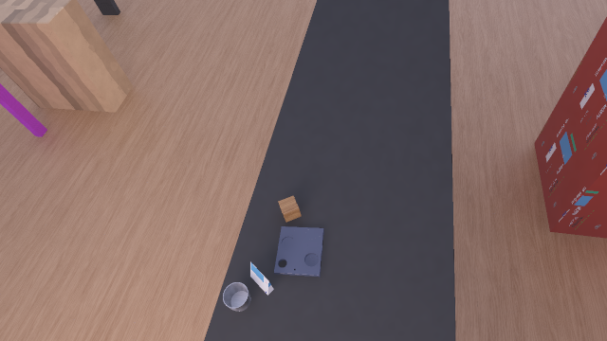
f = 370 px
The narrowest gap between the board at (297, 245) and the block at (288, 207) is 1.5 cm.
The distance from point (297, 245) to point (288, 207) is 9.2 cm.
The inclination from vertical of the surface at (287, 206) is 89 deg.
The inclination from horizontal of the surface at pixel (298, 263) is 1 deg.
